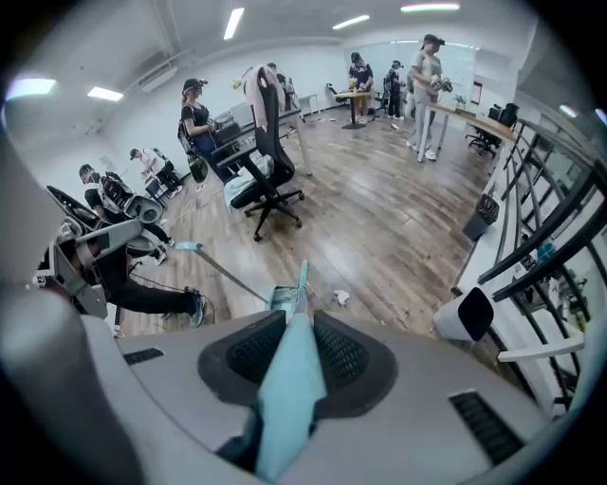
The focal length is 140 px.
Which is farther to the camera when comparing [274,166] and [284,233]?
[284,233]

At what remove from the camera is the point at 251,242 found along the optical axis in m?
1.29

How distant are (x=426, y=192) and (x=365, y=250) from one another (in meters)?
0.97

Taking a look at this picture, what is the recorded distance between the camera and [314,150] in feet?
7.05

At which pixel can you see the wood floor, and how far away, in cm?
(379,218), 109.7 cm

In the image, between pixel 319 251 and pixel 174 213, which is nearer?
pixel 319 251

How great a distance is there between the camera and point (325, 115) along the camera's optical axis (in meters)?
3.78

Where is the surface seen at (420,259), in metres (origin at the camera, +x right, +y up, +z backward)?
(0.825, -0.126, -0.830)

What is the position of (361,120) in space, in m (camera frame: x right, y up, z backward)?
(1.412, 2.869, -2.664)

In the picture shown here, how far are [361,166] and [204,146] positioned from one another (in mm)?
1850

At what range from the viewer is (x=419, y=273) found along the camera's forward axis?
78.2cm

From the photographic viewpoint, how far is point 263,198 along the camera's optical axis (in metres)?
1.53

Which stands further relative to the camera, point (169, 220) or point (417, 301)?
point (169, 220)

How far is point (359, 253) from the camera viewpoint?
3.194 ft

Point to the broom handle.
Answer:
[285,398]

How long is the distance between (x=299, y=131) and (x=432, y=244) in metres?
1.59

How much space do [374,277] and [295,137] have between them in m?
3.24

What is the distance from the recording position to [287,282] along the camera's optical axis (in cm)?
98.1

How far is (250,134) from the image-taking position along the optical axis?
1064 millimetres
